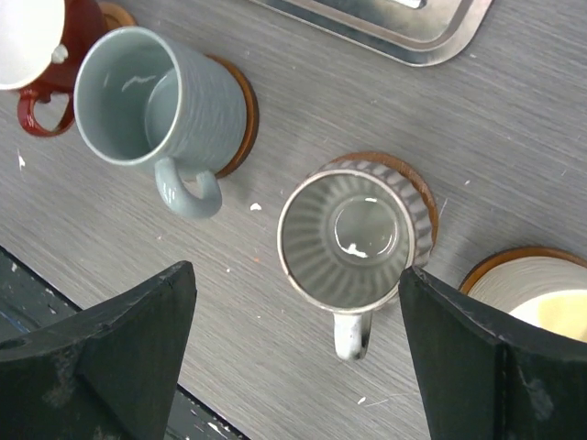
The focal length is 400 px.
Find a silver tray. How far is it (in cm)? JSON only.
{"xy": [418, 31], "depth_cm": 29.4}
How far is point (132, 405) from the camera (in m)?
0.095
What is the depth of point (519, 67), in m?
0.276
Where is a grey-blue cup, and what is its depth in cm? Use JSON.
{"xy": [159, 96], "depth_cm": 34.2}
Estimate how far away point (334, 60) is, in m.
0.315
